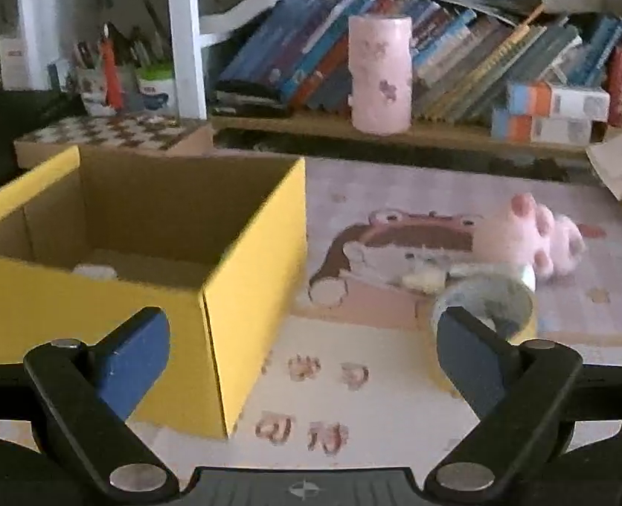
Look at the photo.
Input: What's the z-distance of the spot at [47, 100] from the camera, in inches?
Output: approx. 35.7 in
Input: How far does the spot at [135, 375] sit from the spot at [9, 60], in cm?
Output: approx. 118.4 cm
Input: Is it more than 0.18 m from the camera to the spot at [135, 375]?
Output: nope
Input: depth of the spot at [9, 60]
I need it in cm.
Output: approx. 102.5 cm
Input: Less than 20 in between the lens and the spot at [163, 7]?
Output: nope
